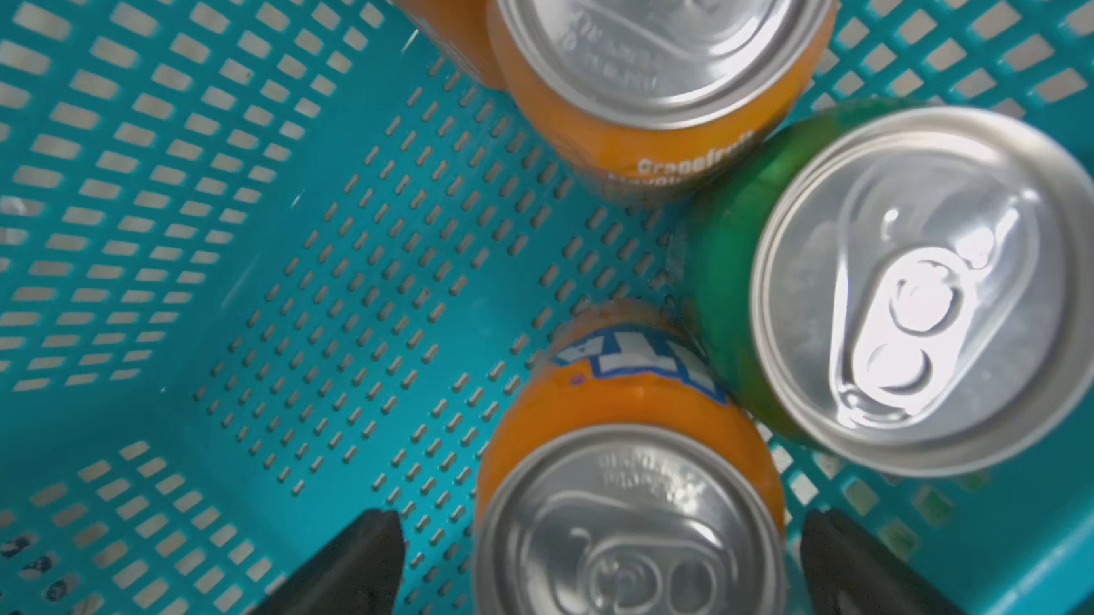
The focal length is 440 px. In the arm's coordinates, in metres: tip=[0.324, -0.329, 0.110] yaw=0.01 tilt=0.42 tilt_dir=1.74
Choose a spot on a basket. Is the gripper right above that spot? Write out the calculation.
Basket: pixel (115, 128)
Spot straight below the gripper: (589, 521)
Offset right in the image ~ -0.142 m
Offset up in the image ~ 0.089 m
Image right, in the arm's axes = (cos(yaw), sin(yaw)) = (cos(0.01), sin(0.01)) = (1.000, 0.010)
Image up, in the arm's axes = (-sin(yaw), cos(yaw)) = (-0.010, 1.000)
Move = offset right * image right + offset up * image up = -0.142 * (1.000, 0.010) + 0.089 * (-0.010, 1.000) = (-0.143, 0.088) m
Goal = tip + move = (0.324, -0.329) + (-0.143, 0.088) = (0.181, -0.241) m
Length of the move = sqrt((-0.143)**2 + 0.088**2) = 0.168 m
Lined up (within 0.02 m)? 0.168 >= 0.02, so no
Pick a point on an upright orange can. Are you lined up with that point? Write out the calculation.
Upright orange can: pixel (630, 543)
Spot straight below the gripper: (589, 521)
Offset right in the image ~ 0.009 m
Offset up in the image ~ 0.009 m, ignoring height (the point only appears below the landing spot because of the viewpoint)
Image right, in the arm's axes = (cos(yaw), sin(yaw)) = (cos(0.01), sin(0.01)) = (1.000, 0.010)
Image up, in the arm's axes = (-sin(yaw), cos(yaw)) = (-0.010, 1.000)
Move = offset right * image right + offset up * image up = 0.009 * (1.000, 0.010) + 0.009 * (-0.010, 1.000) = (0.009, 0.009) m
Goal = tip + move = (0.324, -0.329) + (0.009, 0.009) = (0.333, -0.320) m
Length of the move = sqrt(0.009**2 + 0.009**2) = 0.013 m
Lined up (within 0.02 m)? 0.013 < 0.02, so yes
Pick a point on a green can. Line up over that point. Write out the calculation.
Green can: pixel (931, 292)
Spot straight below the gripper: (589, 521)
Offset right in the image ~ 0.054 m
Offset up in the image ~ 0.048 m
Image right, in the arm's axes = (cos(yaw), sin(yaw)) = (cos(0.01), sin(0.01)) = (1.000, 0.010)
Image up, in the arm's axes = (-sin(yaw), cos(yaw)) = (-0.010, 1.000)
Move = offset right * image right + offset up * image up = 0.054 * (1.000, 0.010) + 0.048 * (-0.010, 1.000) = (0.054, 0.049) m
Goal = tip + move = (0.324, -0.329) + (0.054, 0.049) = (0.378, -0.280) m
Length of the move = sqrt(0.054**2 + 0.049**2) = 0.073 m
Lined up before the move (within 0.02 m)? 0.073 >= 0.02, so no
